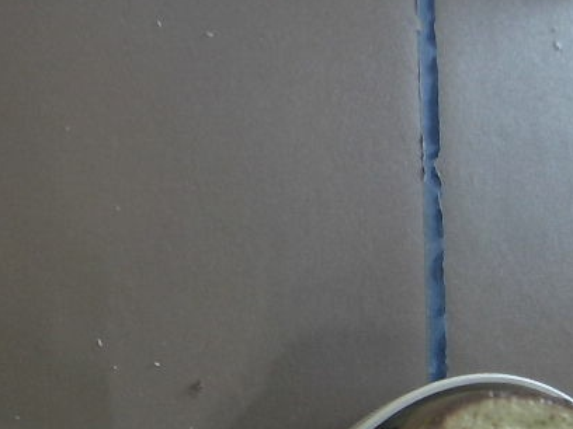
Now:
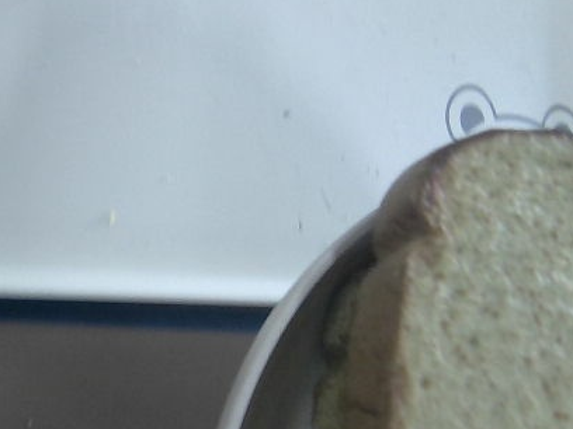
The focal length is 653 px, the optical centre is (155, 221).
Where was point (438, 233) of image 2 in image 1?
moved
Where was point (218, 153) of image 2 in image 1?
out of view
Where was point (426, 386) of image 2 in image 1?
out of view
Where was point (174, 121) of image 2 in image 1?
out of view
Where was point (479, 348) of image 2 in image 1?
out of view
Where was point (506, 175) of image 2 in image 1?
moved
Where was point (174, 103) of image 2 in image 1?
out of view
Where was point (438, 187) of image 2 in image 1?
moved
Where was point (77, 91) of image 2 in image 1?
out of view
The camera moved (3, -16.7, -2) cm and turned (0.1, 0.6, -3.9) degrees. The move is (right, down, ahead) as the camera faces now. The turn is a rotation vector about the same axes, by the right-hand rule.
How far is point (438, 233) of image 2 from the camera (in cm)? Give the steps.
In image 1: it moved, so can't triangulate
Depth by eye ≈ 12.7 cm
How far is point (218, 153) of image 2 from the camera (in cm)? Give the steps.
In image 1: out of view, so can't triangulate
Depth by eye ≈ 27.4 cm
